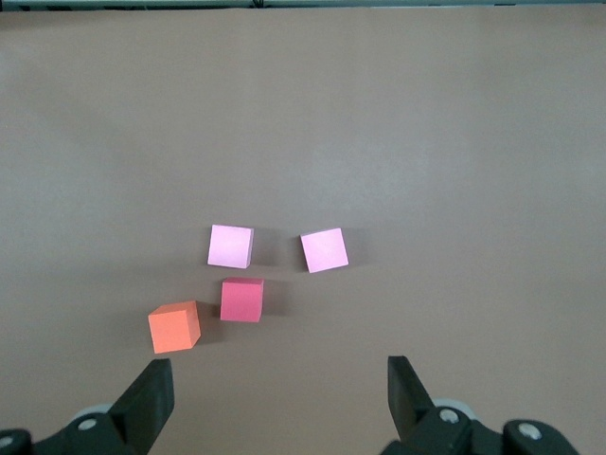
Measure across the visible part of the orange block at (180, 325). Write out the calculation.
Real span ≈ 7.5 cm
Edge pixels: (151, 330), (199, 323)
Span in pixels = √((199 - 151)² + (330 - 323)²) = 49 px
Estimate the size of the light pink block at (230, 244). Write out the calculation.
Real span ≈ 6.3 cm
Edge pixels: (228, 267), (233, 226)
Span in pixels = √((233 - 228)² + (267 - 226)²) = 41 px
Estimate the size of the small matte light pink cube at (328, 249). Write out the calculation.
Real span ≈ 6.3 cm
Edge pixels: (305, 254), (345, 246)
Span in pixels = √((345 - 305)² + (254 - 246)²) = 41 px
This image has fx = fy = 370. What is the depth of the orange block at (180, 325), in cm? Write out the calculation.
Distance from the camera = focal length × real span / span in pixels = 370 × 7.5 / 49 = 56.6 cm
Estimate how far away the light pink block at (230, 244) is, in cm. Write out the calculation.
Distance from the camera = focal length × real span / span in pixels = 370 × 6.3 / 41 = 56.9 cm
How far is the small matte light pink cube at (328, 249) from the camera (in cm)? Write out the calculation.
Distance from the camera = focal length × real span / span in pixels = 370 × 6.3 / 41 = 56.9 cm
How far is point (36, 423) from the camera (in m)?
0.630
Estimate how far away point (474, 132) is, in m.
0.625
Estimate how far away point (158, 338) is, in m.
0.565
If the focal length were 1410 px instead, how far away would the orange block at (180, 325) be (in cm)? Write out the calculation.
Distance from the camera = focal length × real span / span in pixels = 1410 × 7.5 / 49 = 215.8 cm
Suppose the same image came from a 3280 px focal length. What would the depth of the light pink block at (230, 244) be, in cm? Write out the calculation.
Distance from the camera = focal length × real span / span in pixels = 3280 × 6.3 / 41 = 504.0 cm
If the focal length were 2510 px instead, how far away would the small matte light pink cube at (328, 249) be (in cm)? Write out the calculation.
Distance from the camera = focal length × real span / span in pixels = 2510 × 6.3 / 41 = 385.7 cm
